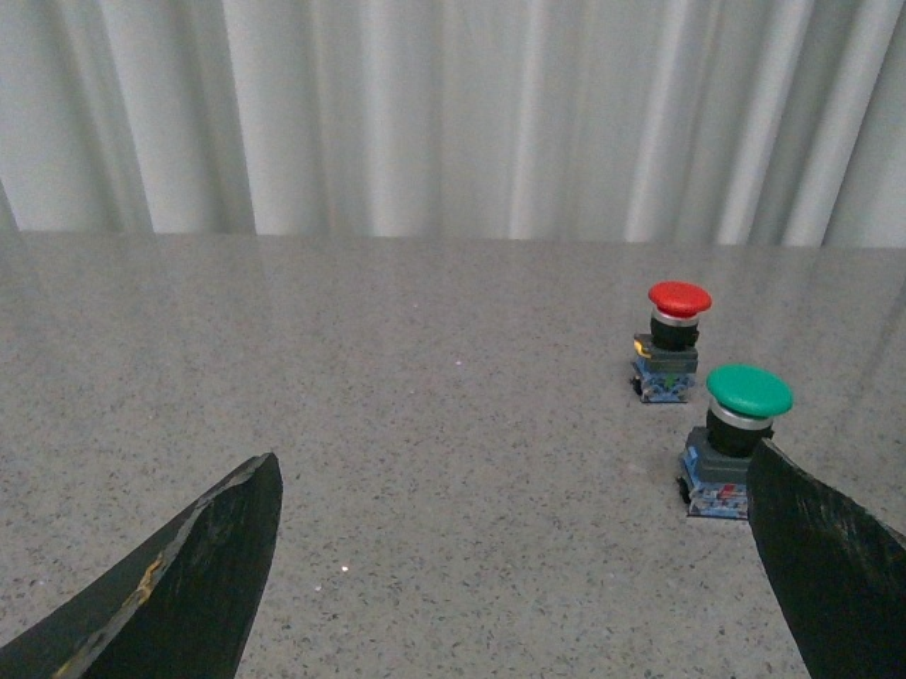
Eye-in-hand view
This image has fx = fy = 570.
Query: fingertips—the green button distance? [cm]
Result: Around 20.3 centimetres, I'd say.
